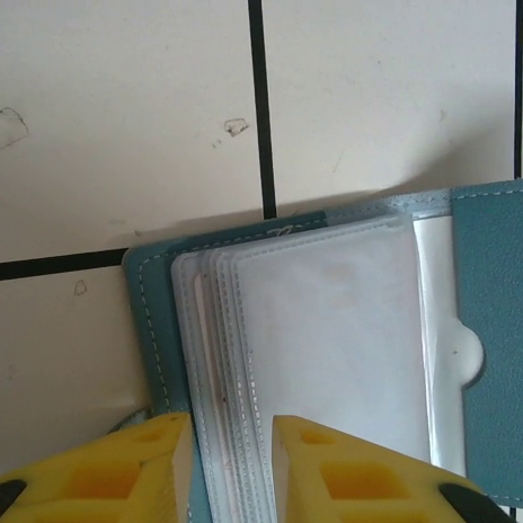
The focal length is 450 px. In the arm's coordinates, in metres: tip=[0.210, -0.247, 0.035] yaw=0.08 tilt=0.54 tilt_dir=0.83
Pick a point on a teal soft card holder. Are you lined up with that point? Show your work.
Teal soft card holder: pixel (519, 230)
Spot straight below the gripper: (201, 403)
Error right in the image ≈ 0.087 m
Error up in the image ≈ 0.043 m
Image right, in the arm's axes = (cos(yaw), sin(yaw)) = (cos(0.08), sin(0.08)) = (0.997, 0.080)
Image up, in the arm's axes = (-sin(yaw), cos(yaw)) = (-0.080, 0.997)
Move = error right × image right + error up × image up = 0.087 × (0.997, 0.080) + 0.043 × (-0.080, 0.997) = (0.083, 0.050) m
Target = tip + move = (0.210, -0.247) + (0.083, 0.050) = (0.293, -0.197) m
Length of the move = √(0.083² + 0.050²) = 0.097 m
Lined up (within 0.02 m)? 0.097 ≥ 0.02, so no
